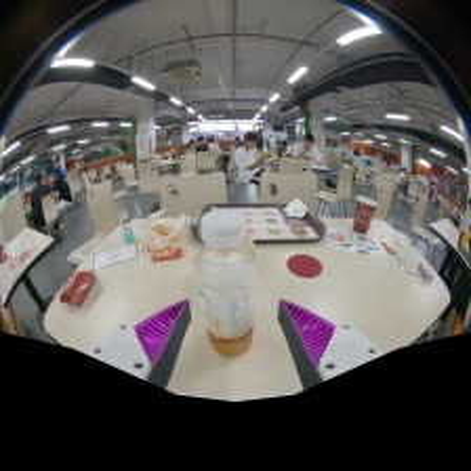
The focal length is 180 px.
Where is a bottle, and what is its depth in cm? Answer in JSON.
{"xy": [226, 270], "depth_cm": 15.6}
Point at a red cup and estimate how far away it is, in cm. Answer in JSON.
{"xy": [364, 209], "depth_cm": 51.7}
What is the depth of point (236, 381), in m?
0.191
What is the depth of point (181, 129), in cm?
679.5
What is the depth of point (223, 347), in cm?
21.4
